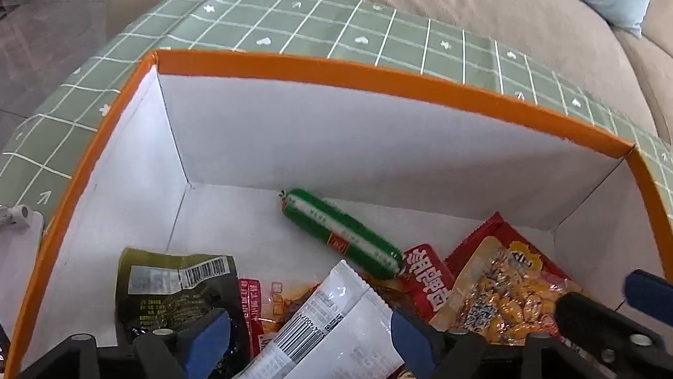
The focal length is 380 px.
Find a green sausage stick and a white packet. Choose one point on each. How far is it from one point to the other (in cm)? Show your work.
Green sausage stick: pixel (315, 215), depth ≈ 23.1 cm
White packet: pixel (371, 358), depth ≈ 17.4 cm
Gap across the image ≈ 7.6 cm
Depth gap = 23.1 − 17.4 = 5.7 cm
Distance = √(gap across the image² + depth gap²) = √(7.6² + 5.7²) = 9.5 cm
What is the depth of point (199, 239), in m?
0.237
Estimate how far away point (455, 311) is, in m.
0.192
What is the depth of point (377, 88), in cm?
17.2
